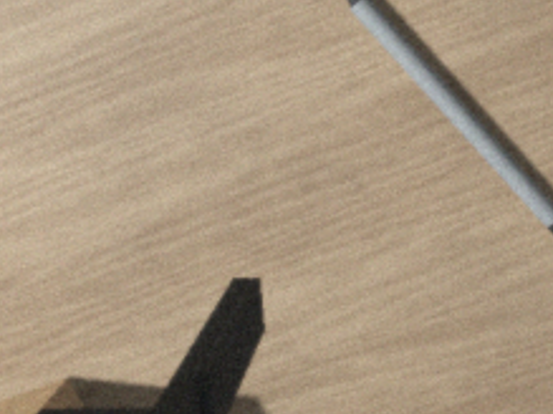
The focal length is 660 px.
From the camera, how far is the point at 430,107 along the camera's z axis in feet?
0.686

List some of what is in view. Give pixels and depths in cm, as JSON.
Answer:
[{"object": "pen", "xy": [460, 114], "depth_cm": 20.1}]

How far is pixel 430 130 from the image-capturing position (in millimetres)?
212

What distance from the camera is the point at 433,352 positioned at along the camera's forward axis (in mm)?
241

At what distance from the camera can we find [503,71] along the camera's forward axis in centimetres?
19.9

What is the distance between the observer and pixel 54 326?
270 mm
